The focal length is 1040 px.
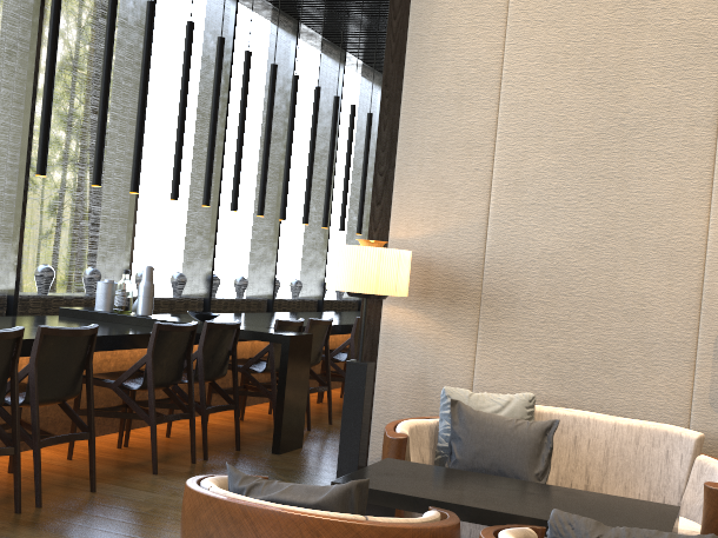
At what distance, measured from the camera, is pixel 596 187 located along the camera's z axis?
4.73 m

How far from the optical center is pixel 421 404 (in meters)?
4.97

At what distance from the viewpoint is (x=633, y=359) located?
4.65 m

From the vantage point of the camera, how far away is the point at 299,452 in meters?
6.72

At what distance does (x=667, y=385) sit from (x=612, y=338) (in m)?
0.31

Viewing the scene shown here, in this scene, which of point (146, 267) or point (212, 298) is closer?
point (146, 267)

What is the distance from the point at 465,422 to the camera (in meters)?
4.38

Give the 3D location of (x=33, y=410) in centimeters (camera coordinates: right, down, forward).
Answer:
(-149, 64, 469)

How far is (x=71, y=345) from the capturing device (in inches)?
193

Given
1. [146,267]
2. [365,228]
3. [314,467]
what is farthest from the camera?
[365,228]

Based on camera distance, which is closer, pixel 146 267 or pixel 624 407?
pixel 624 407

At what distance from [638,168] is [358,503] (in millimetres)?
2569

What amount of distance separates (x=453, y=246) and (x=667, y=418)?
1.22 m

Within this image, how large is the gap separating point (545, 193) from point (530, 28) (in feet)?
2.52

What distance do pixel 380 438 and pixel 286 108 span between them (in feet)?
23.8

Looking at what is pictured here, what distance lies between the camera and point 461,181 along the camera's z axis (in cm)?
494

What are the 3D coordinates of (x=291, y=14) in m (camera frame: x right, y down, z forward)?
(-0.75, -2.80, 11.46)

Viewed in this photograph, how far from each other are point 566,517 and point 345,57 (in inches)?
441

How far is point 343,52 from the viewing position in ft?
43.1

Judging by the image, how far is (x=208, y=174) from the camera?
770 cm

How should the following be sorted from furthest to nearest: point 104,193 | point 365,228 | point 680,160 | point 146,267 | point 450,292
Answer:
point 365,228, point 104,193, point 146,267, point 450,292, point 680,160

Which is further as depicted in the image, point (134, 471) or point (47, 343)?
point (134, 471)

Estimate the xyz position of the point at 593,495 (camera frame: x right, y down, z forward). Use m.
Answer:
(0.80, 0.77, 3.60)
